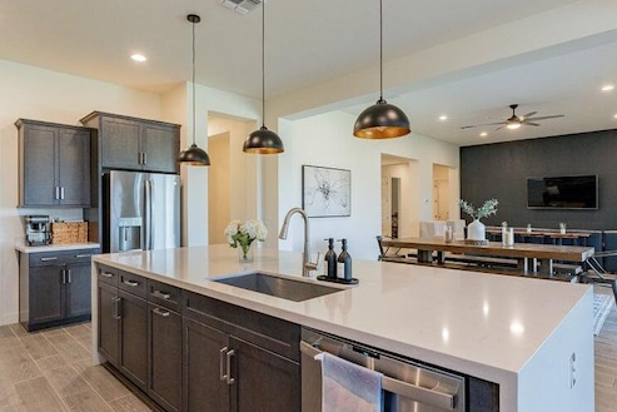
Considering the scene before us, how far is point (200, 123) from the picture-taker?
5.08 metres

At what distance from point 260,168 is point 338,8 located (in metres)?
3.07

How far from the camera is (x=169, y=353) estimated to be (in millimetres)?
2222

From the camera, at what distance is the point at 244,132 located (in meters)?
6.19

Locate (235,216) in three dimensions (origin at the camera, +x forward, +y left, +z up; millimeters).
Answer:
(6484, 1267, -173)

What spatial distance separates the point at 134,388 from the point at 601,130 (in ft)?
36.5

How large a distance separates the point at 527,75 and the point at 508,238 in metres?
2.24

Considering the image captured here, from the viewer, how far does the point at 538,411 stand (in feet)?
3.63

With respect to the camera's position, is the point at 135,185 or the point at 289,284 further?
the point at 135,185

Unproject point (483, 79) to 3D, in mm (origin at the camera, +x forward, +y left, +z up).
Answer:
(5403, -2438, 1769)

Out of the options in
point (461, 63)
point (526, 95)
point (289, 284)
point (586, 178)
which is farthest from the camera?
point (586, 178)

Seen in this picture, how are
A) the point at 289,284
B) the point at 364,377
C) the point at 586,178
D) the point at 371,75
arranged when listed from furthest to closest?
the point at 586,178
the point at 371,75
the point at 289,284
the point at 364,377

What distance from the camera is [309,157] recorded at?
6774 millimetres

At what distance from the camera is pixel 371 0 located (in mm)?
3131

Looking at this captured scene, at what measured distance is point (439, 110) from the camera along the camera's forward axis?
23.5 ft

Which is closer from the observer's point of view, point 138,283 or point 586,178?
point 138,283

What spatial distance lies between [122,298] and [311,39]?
2.96m

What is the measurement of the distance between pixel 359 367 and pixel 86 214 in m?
4.51

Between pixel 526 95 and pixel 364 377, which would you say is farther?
pixel 526 95

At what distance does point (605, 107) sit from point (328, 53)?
5.95 meters

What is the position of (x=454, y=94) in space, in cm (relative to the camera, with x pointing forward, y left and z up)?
(613, -232, 178)

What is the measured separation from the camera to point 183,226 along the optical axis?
5.06 meters

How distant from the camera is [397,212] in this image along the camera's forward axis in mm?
11109
